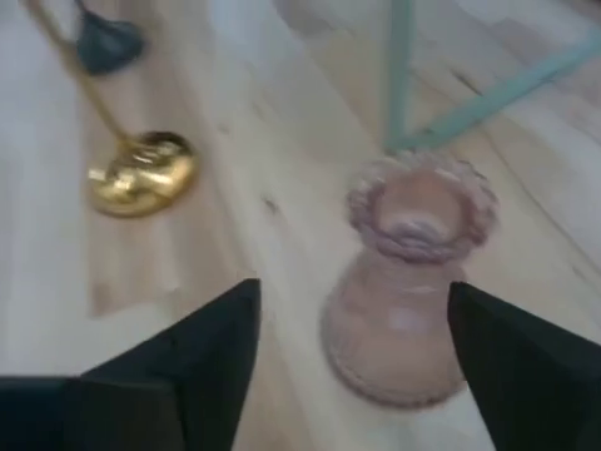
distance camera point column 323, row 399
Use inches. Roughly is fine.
It's about 7 in away.

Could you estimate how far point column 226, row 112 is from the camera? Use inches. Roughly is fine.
Approximately 11 in.

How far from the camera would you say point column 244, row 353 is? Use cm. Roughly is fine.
Maybe 9 cm.

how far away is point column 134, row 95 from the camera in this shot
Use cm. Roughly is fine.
Approximately 31 cm.

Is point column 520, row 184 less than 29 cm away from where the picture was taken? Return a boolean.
True

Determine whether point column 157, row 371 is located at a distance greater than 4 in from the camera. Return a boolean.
False

